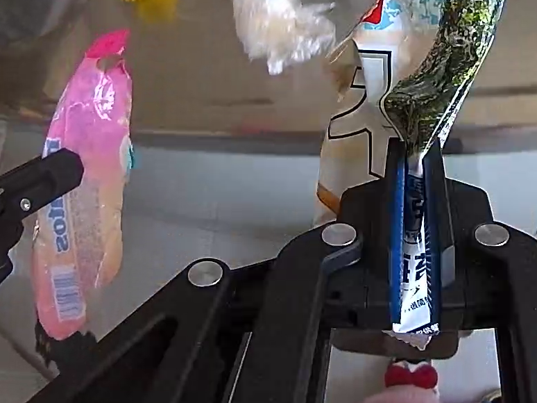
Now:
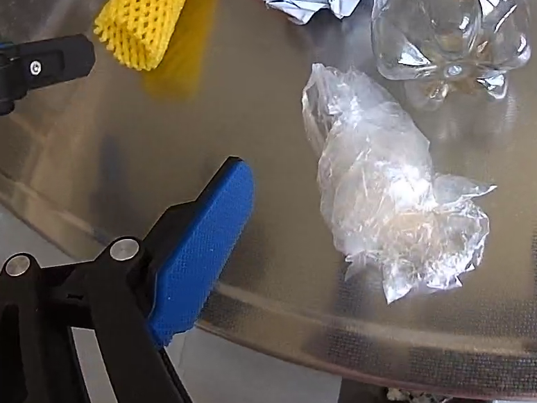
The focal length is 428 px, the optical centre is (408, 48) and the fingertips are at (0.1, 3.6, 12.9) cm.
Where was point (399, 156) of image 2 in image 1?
out of view
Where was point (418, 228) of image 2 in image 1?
[285, 28]
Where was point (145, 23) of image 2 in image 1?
out of view
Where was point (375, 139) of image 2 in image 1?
out of view
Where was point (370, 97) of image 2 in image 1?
out of view
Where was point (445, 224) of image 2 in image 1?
[304, 29]
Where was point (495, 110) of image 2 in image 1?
out of view
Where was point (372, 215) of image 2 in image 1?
[259, 24]
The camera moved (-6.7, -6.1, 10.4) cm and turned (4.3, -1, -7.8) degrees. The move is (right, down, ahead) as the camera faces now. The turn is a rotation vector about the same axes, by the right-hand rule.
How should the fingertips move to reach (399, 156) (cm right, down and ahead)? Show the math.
Match in image 1: out of view, so can't triangulate
Depth by eye ≈ 13.9 cm
Right of the camera = (x − centre x) × depth / focal length = (399 − 408) × 13.9 / 428 = -0.3 cm
Down from the camera = (y − centre y) × depth / focal length = (156 − 48) × 13.9 / 428 = 3.5 cm
Offset = (right, down, depth) − fingertips = (-0.3, 3.5, 13.9) − (0.1, 3.6, 12.9) = (-0.4, -0.1, 1.0) cm
Would closing now pinch that exact spot? maybe
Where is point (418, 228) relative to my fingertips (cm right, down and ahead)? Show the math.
Match in image 1: (285, 28)
Lens distortion: large, but it has little effect on this depth
Corrected for the turn = (285, 28) rotated by (-4.3, 1, 7.8) degrees = (295, 44)
Disparity in y = 44 − 228 = -184 px
Pixels from centre = 44 − 48 = -4 px
Depth = (focal length × move down − pixels from centre × move ahead) / disparity = (428 × (-6.1) − (-4) × 10.4) / (-184) = (-2610.8 − (-41.6)) / (-184) = -2569.2 / (-184) = 14.0 cm
Right of the camera ≈ 0.3 cm
Down from the camera ≈ 6.3 cm
Offset = (right, down, depth) − fingertips = (0.3, 6.3, 14.0) − (0.1, 3.6, 12.9) = (0.2, 2.7, 1.1) cm
Would closing now pinch that exact spot? no
